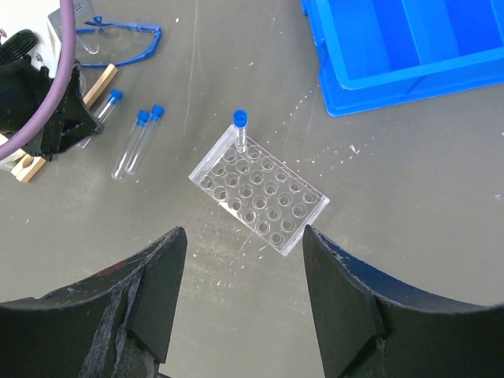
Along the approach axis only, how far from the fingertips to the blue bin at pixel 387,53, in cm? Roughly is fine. 28 cm
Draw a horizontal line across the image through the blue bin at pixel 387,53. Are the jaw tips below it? Yes
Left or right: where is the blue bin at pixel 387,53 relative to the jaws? Right
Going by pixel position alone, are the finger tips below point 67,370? No
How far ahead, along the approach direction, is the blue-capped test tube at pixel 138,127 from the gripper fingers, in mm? 220 mm
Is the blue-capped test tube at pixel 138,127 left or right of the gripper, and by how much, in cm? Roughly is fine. 13 cm left
